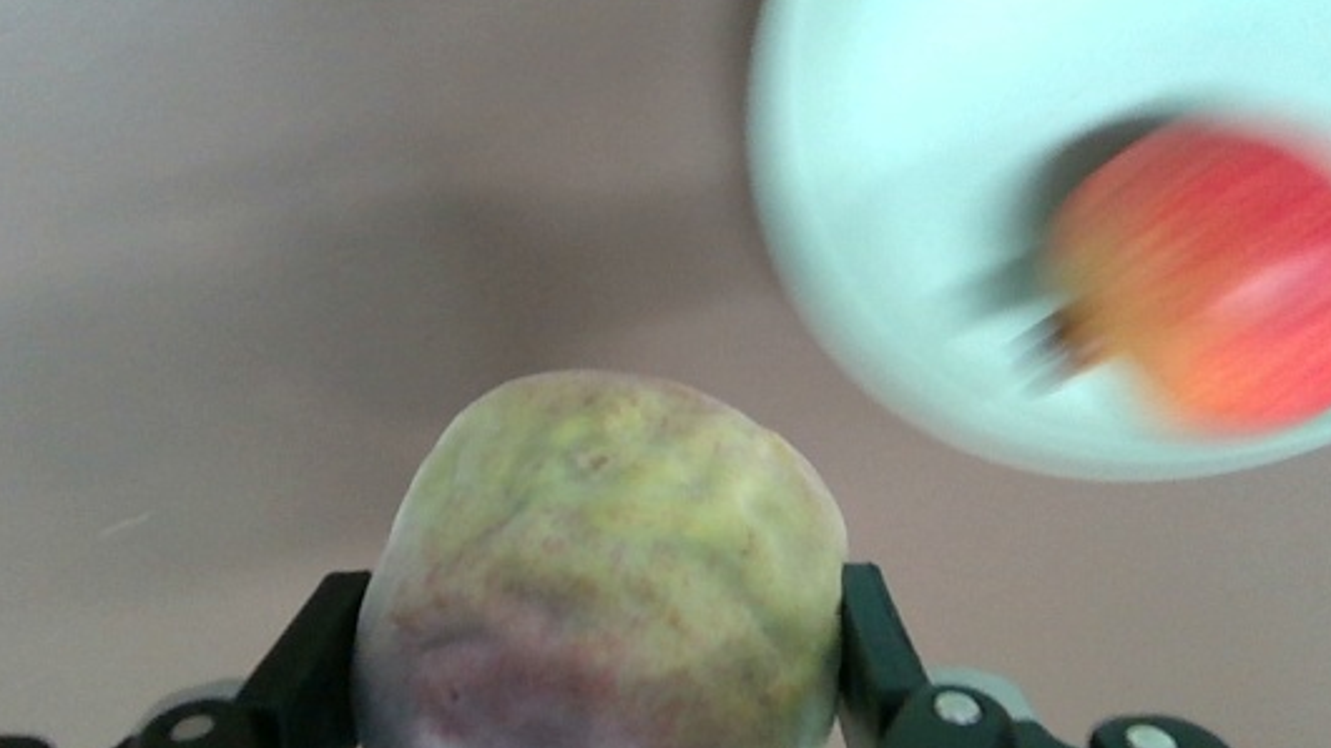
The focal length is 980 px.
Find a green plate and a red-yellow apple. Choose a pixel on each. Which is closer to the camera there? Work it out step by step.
Green plate: at (960, 18), depth ≈ 25.5 cm
Red-yellow apple: at (1224, 282), depth ≈ 22.1 cm
Compare the depths: 22.1 < 25.5
Closer: red-yellow apple
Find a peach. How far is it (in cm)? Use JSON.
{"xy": [601, 573], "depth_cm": 13.1}
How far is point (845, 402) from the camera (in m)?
0.311
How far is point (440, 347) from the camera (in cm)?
31.0
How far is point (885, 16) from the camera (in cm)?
25.3
